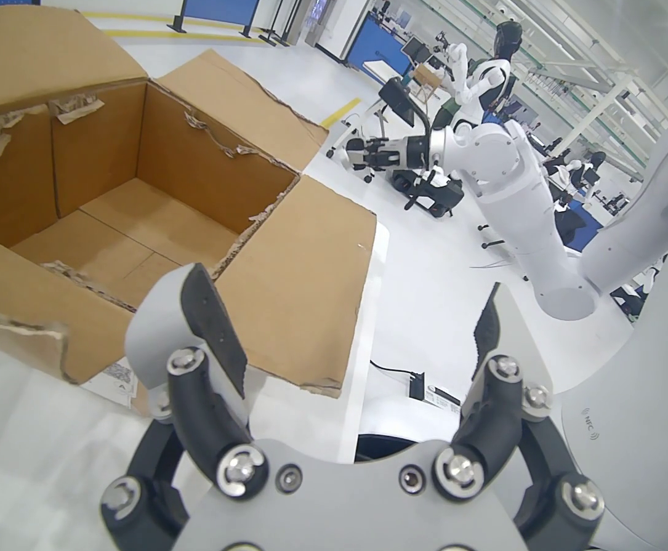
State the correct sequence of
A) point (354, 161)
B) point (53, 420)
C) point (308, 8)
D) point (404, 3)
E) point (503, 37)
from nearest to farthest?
point (53, 420) < point (354, 161) < point (503, 37) < point (308, 8) < point (404, 3)

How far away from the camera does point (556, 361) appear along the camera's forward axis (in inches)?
93.85

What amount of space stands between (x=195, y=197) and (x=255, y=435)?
0.37 metres

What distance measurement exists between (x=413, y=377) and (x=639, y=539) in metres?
1.10

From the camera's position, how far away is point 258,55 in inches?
141.50

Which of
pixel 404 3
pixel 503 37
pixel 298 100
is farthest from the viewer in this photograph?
pixel 404 3

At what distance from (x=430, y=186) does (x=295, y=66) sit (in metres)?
2.96

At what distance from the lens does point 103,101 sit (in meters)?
0.33

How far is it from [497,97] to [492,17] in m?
5.06

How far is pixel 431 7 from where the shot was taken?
213.73 inches

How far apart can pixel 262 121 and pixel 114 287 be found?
30.5 centimetres

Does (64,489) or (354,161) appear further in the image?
(354,161)

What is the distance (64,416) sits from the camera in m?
0.26

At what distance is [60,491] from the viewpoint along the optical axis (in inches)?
9.01

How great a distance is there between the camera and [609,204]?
506.8cm

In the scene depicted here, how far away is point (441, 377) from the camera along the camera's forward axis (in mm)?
1539

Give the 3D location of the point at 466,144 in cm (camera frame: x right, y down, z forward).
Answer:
(20.7, -20.5, 43.9)

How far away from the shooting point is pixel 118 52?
0.36 metres

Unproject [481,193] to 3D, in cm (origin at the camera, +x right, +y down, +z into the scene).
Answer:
(24.6, -13.8, 47.3)

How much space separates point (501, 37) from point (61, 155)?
2976mm

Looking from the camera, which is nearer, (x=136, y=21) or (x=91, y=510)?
(x=91, y=510)

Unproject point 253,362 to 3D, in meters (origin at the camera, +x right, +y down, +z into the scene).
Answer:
(-0.053, 0.057, 0.196)

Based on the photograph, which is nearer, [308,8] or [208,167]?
[208,167]
